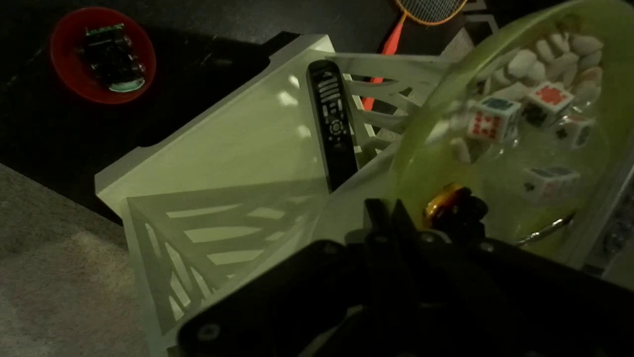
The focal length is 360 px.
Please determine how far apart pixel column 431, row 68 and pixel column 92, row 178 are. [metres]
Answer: 0.511m
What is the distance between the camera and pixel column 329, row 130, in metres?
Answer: 0.598m
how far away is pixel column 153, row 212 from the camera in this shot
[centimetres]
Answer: 53.9cm
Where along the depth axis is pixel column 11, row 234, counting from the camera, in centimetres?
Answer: 89.2cm
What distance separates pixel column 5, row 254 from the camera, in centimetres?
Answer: 89.6cm
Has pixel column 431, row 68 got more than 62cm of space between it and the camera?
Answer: no
